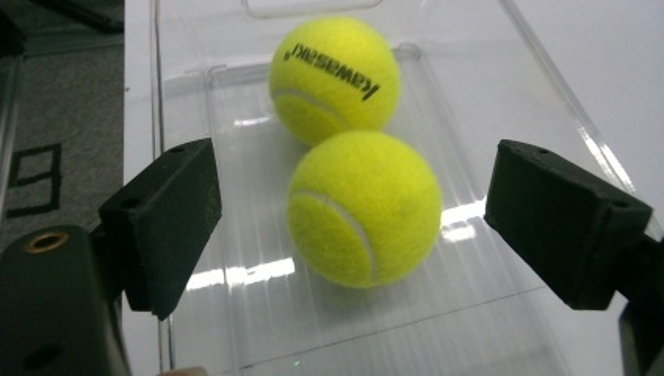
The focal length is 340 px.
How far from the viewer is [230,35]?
0.796 feet

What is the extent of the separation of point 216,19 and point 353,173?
0.189 m

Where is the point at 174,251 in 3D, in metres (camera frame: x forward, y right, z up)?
(0.077, -0.036, -0.014)

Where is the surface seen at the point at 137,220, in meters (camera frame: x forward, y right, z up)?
(0.066, -0.038, -0.006)

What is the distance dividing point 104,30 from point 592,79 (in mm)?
1340

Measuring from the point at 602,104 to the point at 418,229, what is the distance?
0.200m

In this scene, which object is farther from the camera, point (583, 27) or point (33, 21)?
point (33, 21)

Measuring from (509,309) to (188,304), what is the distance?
0.159m

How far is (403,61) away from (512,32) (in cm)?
10.0

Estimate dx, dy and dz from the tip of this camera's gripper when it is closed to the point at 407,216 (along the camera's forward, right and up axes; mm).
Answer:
(27, 25, -16)

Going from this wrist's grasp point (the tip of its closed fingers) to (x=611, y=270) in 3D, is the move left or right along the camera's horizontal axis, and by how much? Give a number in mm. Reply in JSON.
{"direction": "right", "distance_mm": 54}

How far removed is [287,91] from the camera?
16.7 cm

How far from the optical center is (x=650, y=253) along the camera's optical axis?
66 mm

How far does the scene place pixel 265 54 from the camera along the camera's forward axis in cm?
23.5

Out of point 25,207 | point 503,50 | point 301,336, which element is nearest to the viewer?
point 301,336

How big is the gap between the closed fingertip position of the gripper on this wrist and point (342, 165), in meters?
0.029

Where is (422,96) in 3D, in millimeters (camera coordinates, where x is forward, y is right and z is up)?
(229, 61, 62)

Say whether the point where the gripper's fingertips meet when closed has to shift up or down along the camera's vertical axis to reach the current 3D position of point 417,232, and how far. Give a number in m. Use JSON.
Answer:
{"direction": "down", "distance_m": 0.023}

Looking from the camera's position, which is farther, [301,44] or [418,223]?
[301,44]

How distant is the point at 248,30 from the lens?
0.807 feet

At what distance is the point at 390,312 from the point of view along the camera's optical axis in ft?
0.545

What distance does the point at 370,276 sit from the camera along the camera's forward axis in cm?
14.2

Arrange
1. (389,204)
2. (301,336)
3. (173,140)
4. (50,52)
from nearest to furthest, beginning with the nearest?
(389,204), (301,336), (173,140), (50,52)

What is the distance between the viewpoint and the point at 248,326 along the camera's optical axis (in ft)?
0.521

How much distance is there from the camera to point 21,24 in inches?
43.99

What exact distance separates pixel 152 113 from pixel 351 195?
15.1 centimetres

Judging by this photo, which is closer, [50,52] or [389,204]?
[389,204]
